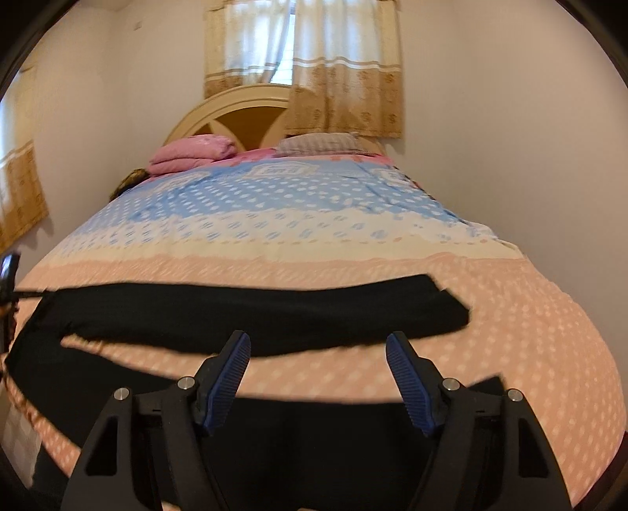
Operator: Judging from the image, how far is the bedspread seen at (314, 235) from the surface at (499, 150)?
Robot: ~56.1 in
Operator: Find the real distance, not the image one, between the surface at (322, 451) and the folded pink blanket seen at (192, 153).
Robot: ~65.8 in
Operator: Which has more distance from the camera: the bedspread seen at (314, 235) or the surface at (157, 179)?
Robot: the surface at (157, 179)
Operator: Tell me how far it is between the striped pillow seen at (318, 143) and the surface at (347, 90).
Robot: ~21.0 in
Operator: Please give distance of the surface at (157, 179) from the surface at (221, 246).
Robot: ~49.6 in
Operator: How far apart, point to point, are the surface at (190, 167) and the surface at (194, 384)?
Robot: ~63.2 in
